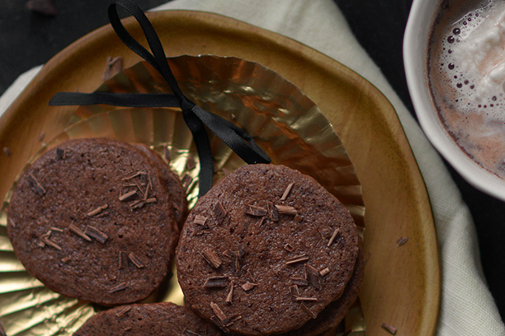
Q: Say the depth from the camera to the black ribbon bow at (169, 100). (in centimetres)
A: 30.5
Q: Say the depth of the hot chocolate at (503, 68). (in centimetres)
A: 23.7
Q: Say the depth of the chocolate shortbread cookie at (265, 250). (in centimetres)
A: 28.5
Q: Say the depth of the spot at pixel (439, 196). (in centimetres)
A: 30.8
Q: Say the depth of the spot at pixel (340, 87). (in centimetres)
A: 30.7
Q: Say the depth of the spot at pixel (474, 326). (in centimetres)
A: 29.5
